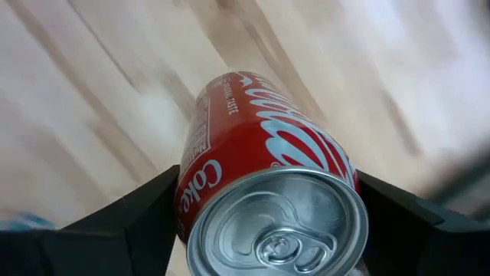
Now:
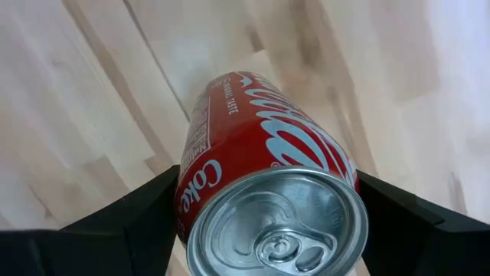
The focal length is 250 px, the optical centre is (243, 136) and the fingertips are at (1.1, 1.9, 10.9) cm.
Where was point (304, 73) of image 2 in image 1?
[223, 16]
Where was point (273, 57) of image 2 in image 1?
[195, 9]
